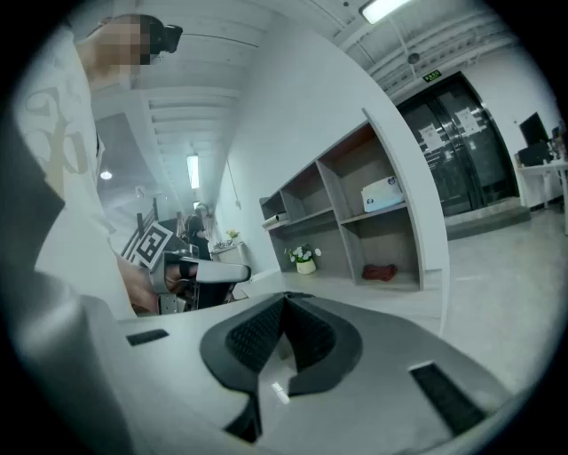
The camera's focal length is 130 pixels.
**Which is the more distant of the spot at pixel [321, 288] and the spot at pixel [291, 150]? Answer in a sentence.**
Of the two, the spot at pixel [321, 288] and the spot at pixel [291, 150], the farther is the spot at pixel [291, 150].

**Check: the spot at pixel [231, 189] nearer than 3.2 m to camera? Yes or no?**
yes

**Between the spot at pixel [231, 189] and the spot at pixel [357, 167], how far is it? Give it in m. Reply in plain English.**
Straight-line distance, the spot at pixel [357, 167] to the spot at pixel [231, 189]: 2.059 m.

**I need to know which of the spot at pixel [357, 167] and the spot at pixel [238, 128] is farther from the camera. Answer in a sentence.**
Of the spot at pixel [357, 167] and the spot at pixel [238, 128], the one sitting further away is the spot at pixel [238, 128].

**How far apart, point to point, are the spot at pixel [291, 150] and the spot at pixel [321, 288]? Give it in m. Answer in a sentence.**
A straight line from the spot at pixel [291, 150] to the spot at pixel [321, 288] would be 0.843 m long.

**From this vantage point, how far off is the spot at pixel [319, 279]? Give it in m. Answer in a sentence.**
In camera coordinates, the spot at pixel [319, 279] has a depth of 0.689 m.

